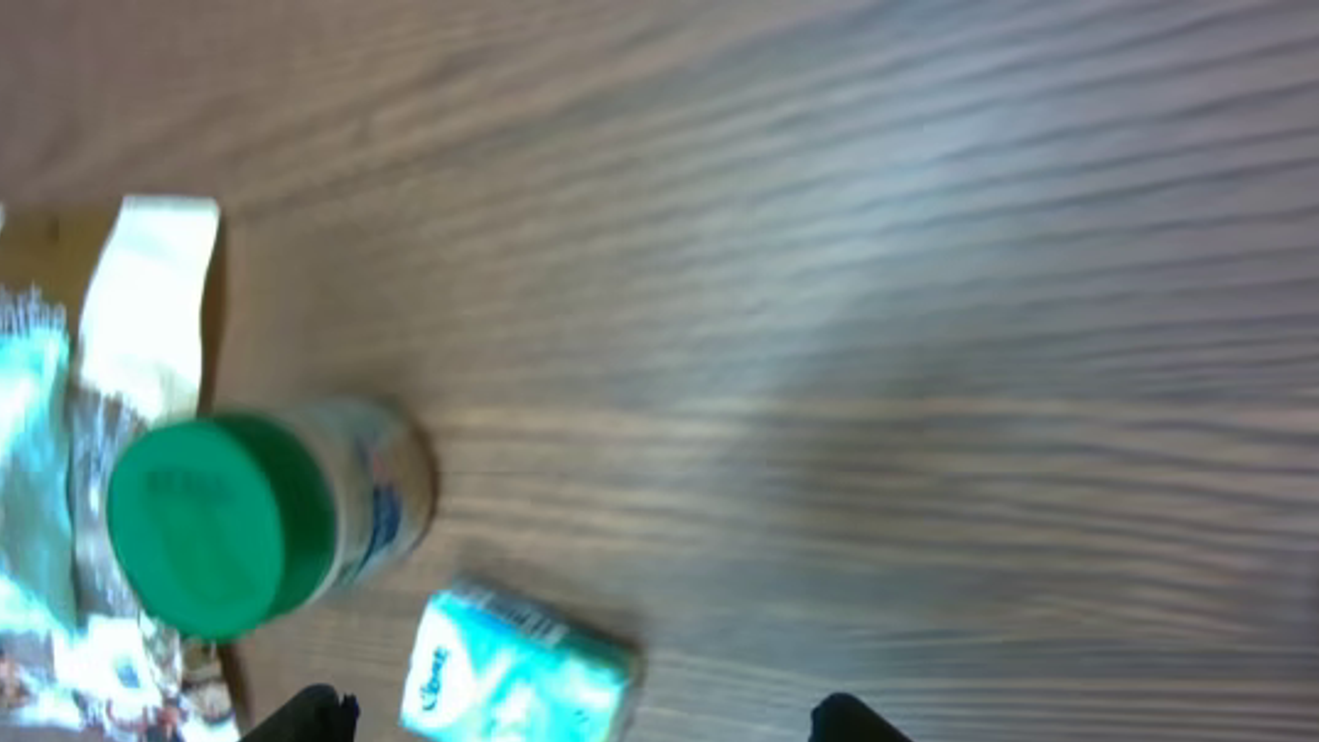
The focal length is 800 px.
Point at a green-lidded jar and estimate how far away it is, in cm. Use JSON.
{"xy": [268, 502], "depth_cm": 21.7}
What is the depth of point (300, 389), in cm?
30.9
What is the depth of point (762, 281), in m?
0.247
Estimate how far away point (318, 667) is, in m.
0.328
